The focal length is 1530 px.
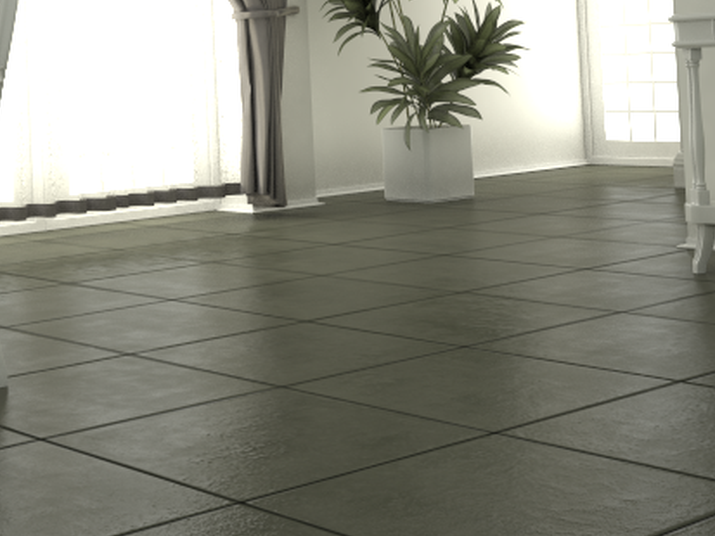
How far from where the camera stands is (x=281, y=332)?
4109mm

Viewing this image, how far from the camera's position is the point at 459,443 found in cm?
293

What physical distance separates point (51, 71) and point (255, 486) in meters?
3.99

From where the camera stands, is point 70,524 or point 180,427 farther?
point 180,427

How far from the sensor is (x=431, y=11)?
27.7 ft

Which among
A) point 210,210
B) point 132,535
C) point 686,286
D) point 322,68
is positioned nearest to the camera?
point 132,535

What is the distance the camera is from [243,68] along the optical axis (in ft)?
22.6

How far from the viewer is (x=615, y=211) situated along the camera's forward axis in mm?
6742

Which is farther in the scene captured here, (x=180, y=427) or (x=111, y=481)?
(x=180, y=427)

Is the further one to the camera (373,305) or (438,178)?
(438,178)

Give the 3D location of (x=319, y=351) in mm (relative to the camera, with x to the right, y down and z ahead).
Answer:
(-96, 201, 3836)

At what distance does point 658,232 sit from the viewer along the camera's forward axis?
5.97 meters

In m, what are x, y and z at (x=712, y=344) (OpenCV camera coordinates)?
(0.83, 0.17, 3.78)

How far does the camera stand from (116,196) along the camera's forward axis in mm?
6696

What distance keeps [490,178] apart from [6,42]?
5.45 metres

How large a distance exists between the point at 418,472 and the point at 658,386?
82 centimetres

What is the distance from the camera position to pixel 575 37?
9.30m

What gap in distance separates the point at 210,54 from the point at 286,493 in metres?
4.53

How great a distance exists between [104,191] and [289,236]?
3.81 feet

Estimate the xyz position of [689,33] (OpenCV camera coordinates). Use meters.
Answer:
(1.03, -0.73, 4.78)

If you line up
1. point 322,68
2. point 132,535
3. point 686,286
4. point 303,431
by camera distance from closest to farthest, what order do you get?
1. point 132,535
2. point 303,431
3. point 686,286
4. point 322,68

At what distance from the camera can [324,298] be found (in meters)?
4.66

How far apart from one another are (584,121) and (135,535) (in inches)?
286
